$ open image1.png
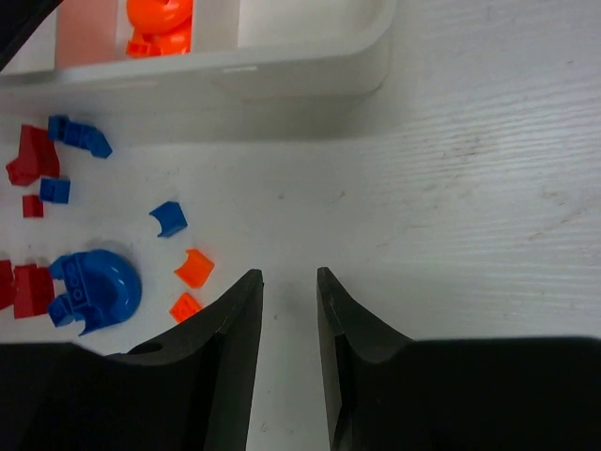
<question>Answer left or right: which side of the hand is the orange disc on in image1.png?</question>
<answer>left</answer>
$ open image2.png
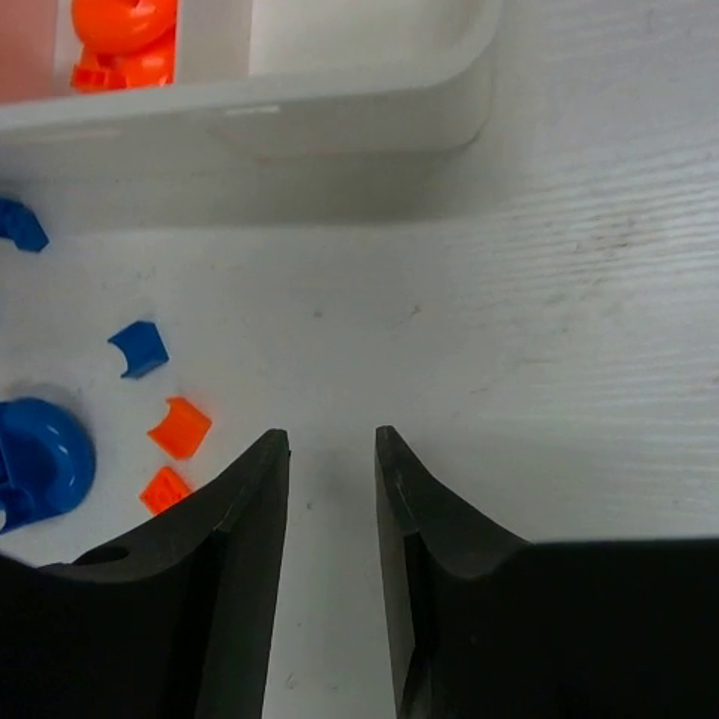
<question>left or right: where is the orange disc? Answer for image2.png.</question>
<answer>left</answer>
